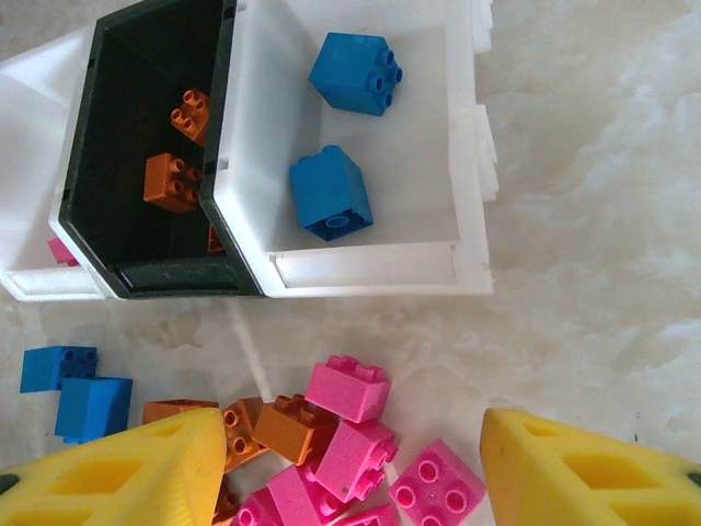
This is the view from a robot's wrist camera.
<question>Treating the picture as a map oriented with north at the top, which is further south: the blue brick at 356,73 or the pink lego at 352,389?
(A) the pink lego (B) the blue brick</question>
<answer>(A) the pink lego</answer>
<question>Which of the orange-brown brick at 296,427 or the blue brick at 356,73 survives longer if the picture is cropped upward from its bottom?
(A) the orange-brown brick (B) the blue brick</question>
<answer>(B) the blue brick</answer>
